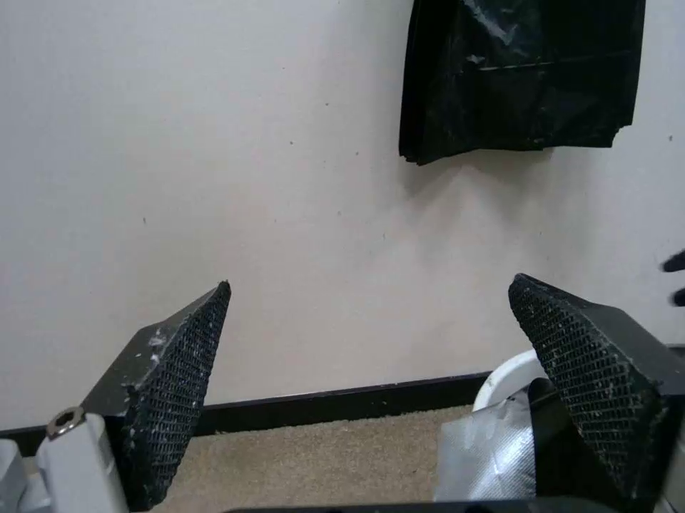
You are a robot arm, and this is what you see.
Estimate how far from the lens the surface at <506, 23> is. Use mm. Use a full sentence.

The distance from the camera to the surface at <506, 23> is 459 mm.

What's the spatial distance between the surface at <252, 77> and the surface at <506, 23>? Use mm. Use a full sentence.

The direct distance between the surface at <252, 77> and the surface at <506, 23> works out to 361 mm.

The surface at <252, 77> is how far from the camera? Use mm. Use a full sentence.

Measured from the camera, the surface at <252, 77> is 524 mm away.

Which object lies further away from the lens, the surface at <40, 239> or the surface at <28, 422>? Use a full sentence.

Between the surface at <40, 239> and the surface at <28, 422>, the greater distance from the camera belongs to the surface at <28, 422>.

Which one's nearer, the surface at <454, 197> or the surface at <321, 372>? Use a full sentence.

Looking at the surface at <454, 197> and the surface at <321, 372>, what sits nearer the lens is the surface at <454, 197>.

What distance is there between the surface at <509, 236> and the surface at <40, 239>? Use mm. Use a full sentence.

The distance separating the surface at <509, 236> and the surface at <40, 239> is roughly 798 mm.

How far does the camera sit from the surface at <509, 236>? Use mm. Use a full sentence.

Looking through the camera, the surface at <509, 236> is about 613 mm away.

